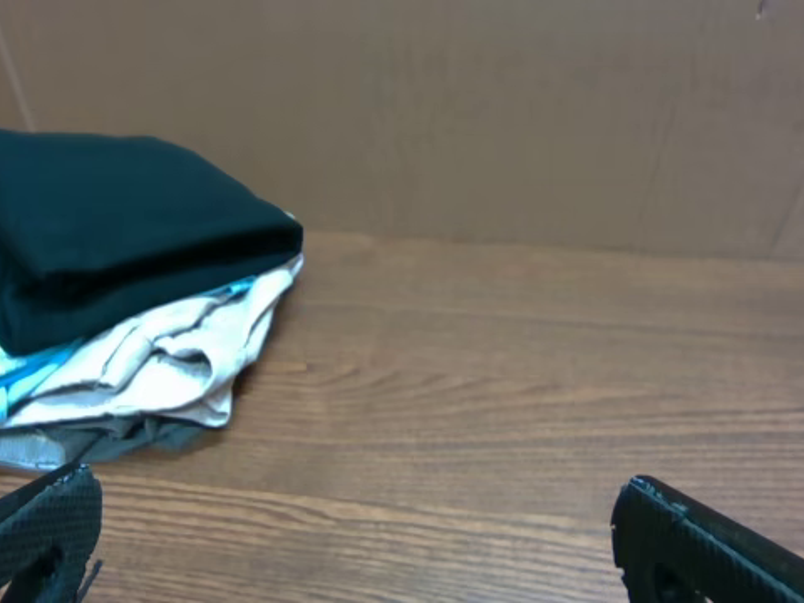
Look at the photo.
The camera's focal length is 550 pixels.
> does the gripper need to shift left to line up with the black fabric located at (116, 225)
yes
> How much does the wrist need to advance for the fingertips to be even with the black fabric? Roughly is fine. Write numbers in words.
twenty-five centimetres
